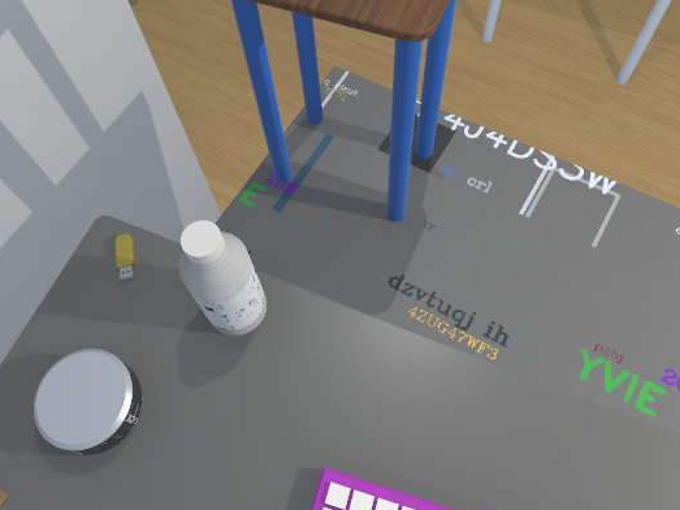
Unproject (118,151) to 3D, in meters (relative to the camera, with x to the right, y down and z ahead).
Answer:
(-0.352, -0.165, 0.961)

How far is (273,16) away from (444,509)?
172.0 cm

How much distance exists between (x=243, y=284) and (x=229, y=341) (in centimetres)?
9.4

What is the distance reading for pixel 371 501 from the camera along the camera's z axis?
0.477 meters

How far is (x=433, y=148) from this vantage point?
636 millimetres

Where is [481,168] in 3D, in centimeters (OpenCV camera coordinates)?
(14.0, -8.6, 62.4)

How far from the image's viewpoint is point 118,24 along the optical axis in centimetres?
83.7

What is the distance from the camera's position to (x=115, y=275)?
23.19 inches

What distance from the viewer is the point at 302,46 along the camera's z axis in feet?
1.821

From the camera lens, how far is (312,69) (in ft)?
1.914

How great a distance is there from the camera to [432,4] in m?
0.392

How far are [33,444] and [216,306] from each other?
8.25 inches

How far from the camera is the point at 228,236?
47.9 centimetres

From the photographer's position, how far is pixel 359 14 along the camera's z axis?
39.2 centimetres

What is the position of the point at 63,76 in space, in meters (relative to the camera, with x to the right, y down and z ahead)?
(-0.365, -0.236, 0.791)
